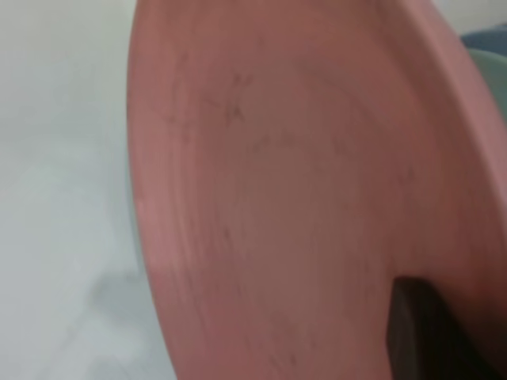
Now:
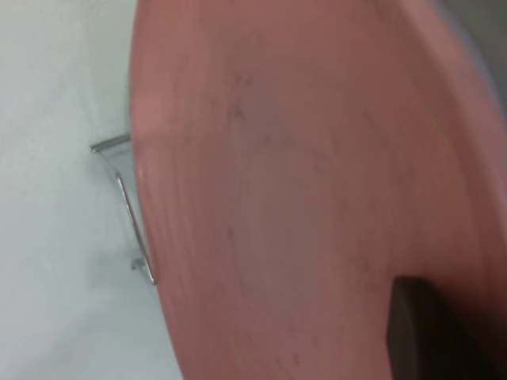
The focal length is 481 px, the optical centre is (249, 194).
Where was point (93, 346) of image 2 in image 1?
out of view
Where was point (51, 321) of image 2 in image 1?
out of view
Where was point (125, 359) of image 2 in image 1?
out of view
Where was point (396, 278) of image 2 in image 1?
on the gripper
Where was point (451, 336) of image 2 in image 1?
on the gripper
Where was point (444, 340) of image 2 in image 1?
on the gripper
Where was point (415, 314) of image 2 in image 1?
on the gripper
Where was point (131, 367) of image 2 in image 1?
out of view
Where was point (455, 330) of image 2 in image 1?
on the gripper
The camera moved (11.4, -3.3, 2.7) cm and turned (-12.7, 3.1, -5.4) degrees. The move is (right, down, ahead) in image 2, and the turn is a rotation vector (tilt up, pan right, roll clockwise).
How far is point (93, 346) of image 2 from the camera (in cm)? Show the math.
Match in image 1: out of view, so can't triangulate
Depth by eye: about 34.1 cm
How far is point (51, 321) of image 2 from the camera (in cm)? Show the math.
Match in image 1: out of view, so can't triangulate
Depth by eye: about 33.0 cm
